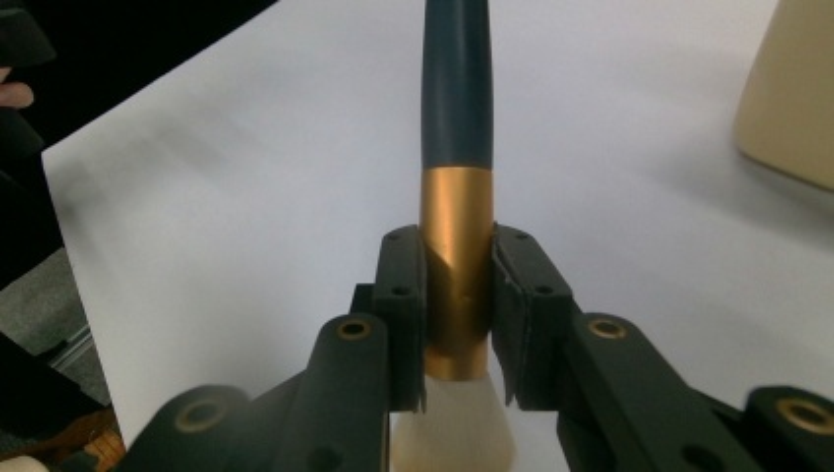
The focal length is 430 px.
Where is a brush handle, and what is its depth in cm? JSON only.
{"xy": [455, 42], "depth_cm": 8.1}
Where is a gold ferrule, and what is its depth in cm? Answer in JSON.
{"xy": [455, 205], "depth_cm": 8.1}
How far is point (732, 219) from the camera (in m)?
0.181
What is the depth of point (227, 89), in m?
0.378
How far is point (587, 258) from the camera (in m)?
0.190
